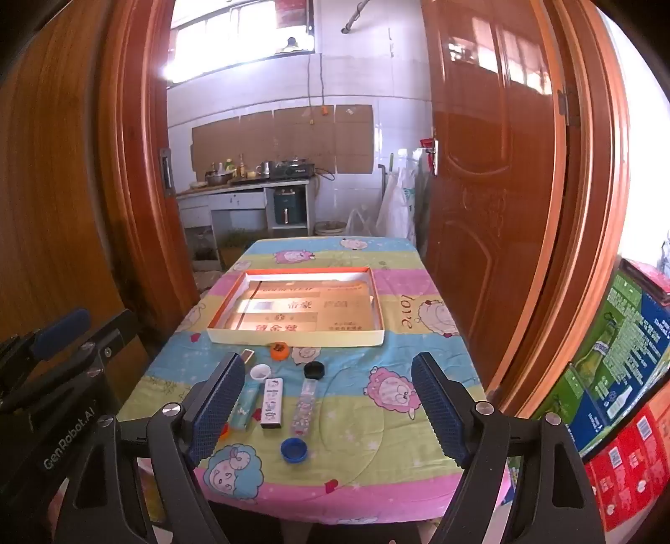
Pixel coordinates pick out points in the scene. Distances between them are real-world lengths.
Q: If I drew a straight line from the spot at column 390, row 385 to the spot at column 246, row 195, how long would it be?
A: about 1.880m
Q: What is the distance between the camera and the spot at column 442, row 82?
A: about 0.789m
Q: Distance between the spot at column 476, row 111 and the spot at column 374, row 168 please
A: about 1.636m
Q: Taking the spot at column 390, row 385 as the closer one, how much farther is the spot at column 355, row 308?
A: about 0.160m
Q: Which is at a greater distance from the camera, the spot at column 476, row 111 or the spot at column 417, row 213?
A: the spot at column 417, row 213
